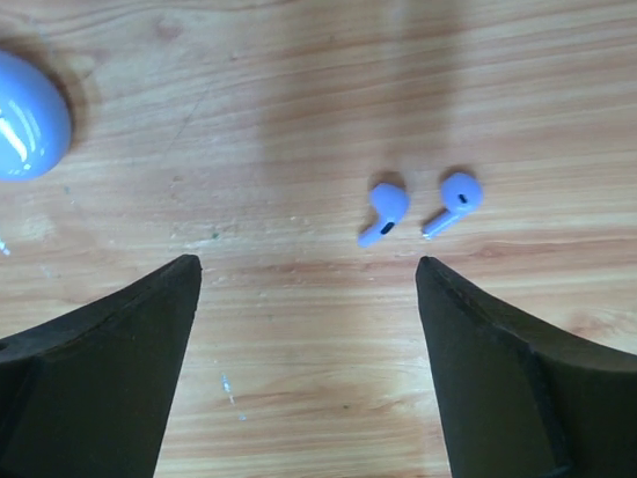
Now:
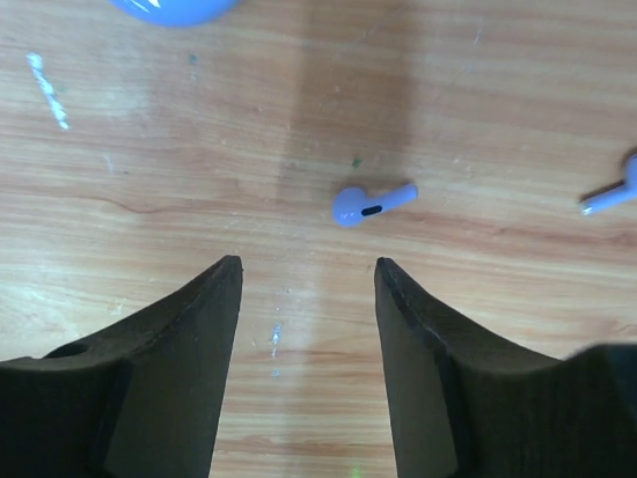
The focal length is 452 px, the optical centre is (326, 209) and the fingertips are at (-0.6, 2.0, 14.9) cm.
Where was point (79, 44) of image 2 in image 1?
out of view
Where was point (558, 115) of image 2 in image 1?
[358, 164]
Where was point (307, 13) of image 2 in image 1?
[123, 141]
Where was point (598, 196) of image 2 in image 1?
[432, 221]
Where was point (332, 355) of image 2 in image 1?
[281, 396]
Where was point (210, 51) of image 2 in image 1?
[75, 182]
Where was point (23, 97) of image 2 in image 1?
out of view
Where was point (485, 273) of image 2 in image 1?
[375, 305]
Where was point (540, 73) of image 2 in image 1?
[324, 136]
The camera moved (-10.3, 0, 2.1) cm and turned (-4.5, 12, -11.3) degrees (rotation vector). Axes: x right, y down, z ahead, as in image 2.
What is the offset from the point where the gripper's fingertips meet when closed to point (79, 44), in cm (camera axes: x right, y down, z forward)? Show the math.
Same point in image 1: out of view, so can't triangulate
Depth by eye ≈ 14.1 cm
Right of the camera = (x - centre x) * depth / focal length = (79 - 326) * 14.1 / 452 = -7.7 cm
Down from the camera = (y - centre y) * depth / focal length = (44 - 209) * 14.1 / 452 = -5.1 cm
From the fingertips = (right, down, depth) - fingertips = (-7.7, -5.1, 14.1) - (-0.6, 2.0, 14.9) = (-7.1, -7.1, -0.8) cm
Between the fingers? no
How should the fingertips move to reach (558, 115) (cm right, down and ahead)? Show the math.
Same point in image 1: (358, 164)
Lens distortion: small
With the camera's turn undone = (358, 164) rotated by (4.5, -12, 11.3) degrees = (275, 125)
Shift in x = 275 - 558 = -283 px
Pixels from centre = 275 - 326 = -51 px
Depth = (focal length * move right - pixels from centre * move ahead) / shift = (452 * (-10.3) - (-51) * 2.1) / (-283) = (-4655.6 - (-107.1)) / (-283) = -4548.5 / (-283) = 16.1 cm
Right of the camera = (x - centre x) * depth / focal length = (558 - 326) * 16.1 / 452 = 8.3 cm
Down from the camera = (y - centre y) * depth / focal length = (115 - 209) * 16.1 / 452 = -3.3 cm
From the fingertips = (right, down, depth) - fingertips = (8.3, -3.3, 16.1) - (-0.6, 2.0, 14.9) = (8.9, -5.3, 1.2) cm
Between the fingers? no
